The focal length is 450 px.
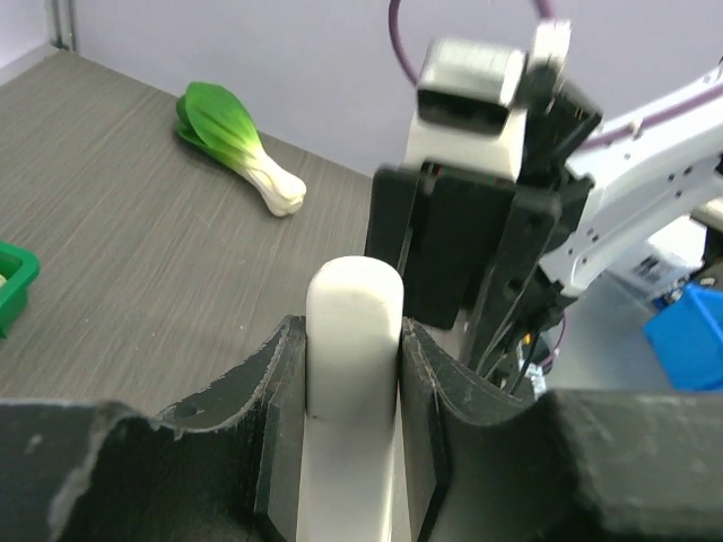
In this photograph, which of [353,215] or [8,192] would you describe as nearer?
[8,192]

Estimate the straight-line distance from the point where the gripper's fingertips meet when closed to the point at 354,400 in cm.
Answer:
2.6

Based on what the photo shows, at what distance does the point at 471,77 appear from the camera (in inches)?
7.33

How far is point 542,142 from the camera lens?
266 millimetres

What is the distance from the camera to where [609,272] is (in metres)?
0.868

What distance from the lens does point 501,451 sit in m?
0.048

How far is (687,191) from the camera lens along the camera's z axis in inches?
16.68

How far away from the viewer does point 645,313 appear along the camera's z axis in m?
0.836

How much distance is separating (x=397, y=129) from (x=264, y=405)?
730 millimetres

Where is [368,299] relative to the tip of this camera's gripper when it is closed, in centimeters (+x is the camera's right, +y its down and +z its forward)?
(0.5, -1.1, -2.8)

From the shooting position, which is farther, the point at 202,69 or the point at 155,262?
the point at 202,69

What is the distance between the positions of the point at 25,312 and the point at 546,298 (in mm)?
548

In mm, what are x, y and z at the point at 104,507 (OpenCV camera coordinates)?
(-20, 18, 34)

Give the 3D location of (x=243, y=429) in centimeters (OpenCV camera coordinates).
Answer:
(-1.7, 2.2, 6.1)

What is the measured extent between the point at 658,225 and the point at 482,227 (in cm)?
33.3

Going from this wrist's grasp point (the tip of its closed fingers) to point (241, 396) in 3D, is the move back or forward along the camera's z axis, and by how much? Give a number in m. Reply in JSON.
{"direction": "back", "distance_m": 0.068}

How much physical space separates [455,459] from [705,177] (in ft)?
1.568

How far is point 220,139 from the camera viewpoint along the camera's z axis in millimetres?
609

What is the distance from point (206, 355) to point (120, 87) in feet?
1.557

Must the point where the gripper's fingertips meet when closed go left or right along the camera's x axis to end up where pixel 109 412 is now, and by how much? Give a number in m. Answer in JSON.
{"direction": "left", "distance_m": 0.017}

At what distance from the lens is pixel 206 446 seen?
1.85 inches

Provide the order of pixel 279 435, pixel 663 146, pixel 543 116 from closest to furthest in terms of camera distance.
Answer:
pixel 279 435 < pixel 543 116 < pixel 663 146

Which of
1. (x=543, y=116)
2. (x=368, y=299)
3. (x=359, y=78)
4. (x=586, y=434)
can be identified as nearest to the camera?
(x=586, y=434)

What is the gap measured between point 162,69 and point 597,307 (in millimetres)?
855

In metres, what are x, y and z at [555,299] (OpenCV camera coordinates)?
(0.225, 0.031, 0.516)

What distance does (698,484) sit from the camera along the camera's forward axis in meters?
0.031
